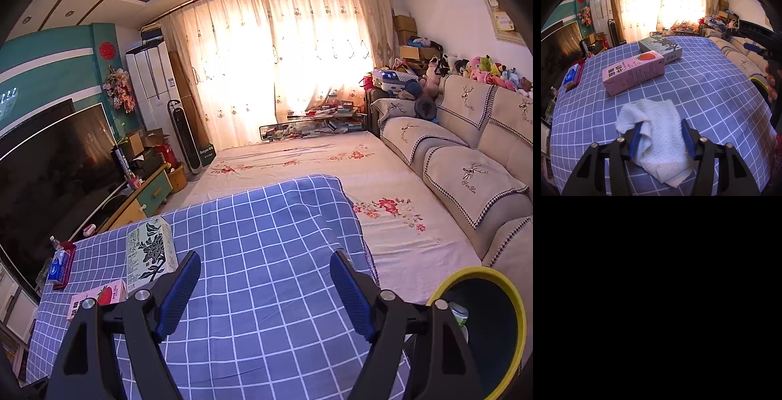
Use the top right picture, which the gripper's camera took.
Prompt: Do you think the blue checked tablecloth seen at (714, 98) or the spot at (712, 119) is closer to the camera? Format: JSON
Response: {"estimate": "spot at (712, 119)"}

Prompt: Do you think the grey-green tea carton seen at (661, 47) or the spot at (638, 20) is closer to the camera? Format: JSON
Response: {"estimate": "grey-green tea carton seen at (661, 47)"}

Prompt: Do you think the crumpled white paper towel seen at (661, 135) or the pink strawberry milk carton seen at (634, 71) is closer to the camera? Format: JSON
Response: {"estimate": "crumpled white paper towel"}

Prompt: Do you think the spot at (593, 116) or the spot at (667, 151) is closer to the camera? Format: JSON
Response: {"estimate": "spot at (667, 151)"}

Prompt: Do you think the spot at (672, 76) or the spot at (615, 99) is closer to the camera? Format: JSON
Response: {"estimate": "spot at (615, 99)"}

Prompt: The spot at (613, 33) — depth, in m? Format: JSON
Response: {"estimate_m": 1.555}

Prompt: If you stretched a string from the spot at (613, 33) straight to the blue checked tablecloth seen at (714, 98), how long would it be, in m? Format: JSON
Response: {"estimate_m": 2.392}

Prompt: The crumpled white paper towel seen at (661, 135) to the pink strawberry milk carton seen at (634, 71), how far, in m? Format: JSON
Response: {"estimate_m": 0.116}

